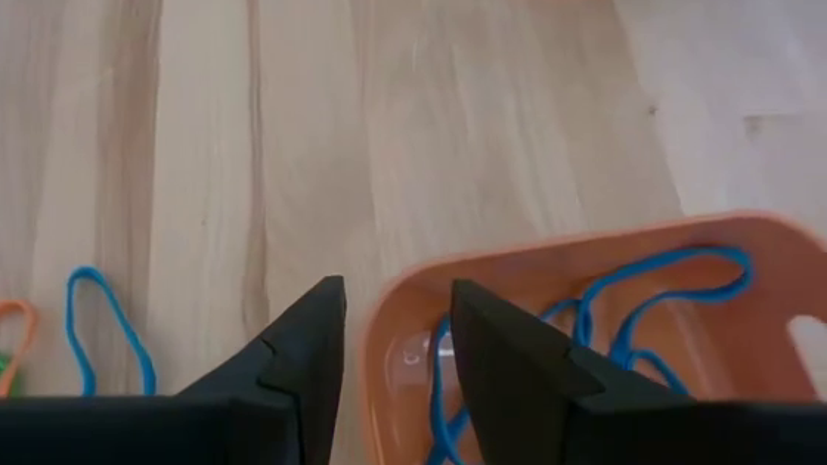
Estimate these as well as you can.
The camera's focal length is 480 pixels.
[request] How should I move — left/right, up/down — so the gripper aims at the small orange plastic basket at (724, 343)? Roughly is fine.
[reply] Right 13 centimetres, then down 6 centimetres
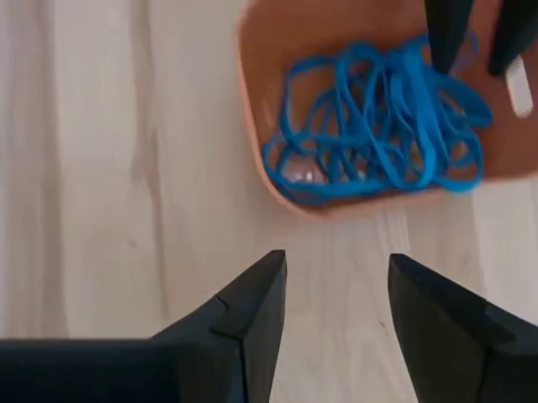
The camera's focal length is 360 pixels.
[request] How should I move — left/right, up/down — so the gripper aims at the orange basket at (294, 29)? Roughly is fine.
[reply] Left 2 centimetres, then up 7 centimetres
